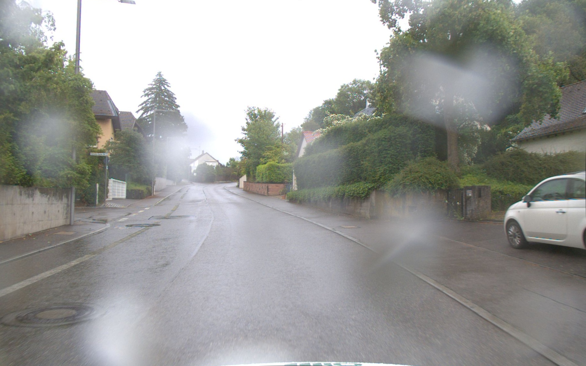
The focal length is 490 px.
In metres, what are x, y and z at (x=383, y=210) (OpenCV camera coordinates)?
(3.57, 1.21, 20.58)

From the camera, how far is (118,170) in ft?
147

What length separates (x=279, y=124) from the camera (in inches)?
2881

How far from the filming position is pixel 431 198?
1769 cm

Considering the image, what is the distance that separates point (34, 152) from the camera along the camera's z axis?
1372 cm

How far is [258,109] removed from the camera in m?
74.6

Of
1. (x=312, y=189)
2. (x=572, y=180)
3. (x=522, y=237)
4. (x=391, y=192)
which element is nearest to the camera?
(x=572, y=180)

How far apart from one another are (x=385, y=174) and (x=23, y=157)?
13.0 m

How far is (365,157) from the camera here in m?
22.3

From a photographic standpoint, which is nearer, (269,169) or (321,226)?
(321,226)

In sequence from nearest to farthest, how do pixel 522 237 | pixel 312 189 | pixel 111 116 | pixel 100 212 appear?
1. pixel 522 237
2. pixel 100 212
3. pixel 312 189
4. pixel 111 116

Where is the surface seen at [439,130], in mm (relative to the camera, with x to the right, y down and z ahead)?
(6372, -2111, 22228)

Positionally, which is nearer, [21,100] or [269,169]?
[21,100]

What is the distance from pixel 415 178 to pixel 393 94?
6882 millimetres

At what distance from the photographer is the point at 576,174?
8.99 m

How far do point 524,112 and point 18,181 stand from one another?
20.2 meters

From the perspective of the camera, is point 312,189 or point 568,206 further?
point 312,189

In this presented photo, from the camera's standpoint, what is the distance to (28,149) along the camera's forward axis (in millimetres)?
13223

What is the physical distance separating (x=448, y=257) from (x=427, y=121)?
11.9 m

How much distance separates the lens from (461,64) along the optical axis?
20790mm

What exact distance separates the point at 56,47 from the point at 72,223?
7.76 m

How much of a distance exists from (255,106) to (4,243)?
60927 mm

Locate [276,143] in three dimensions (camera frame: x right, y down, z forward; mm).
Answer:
(-2877, -4569, 64985)
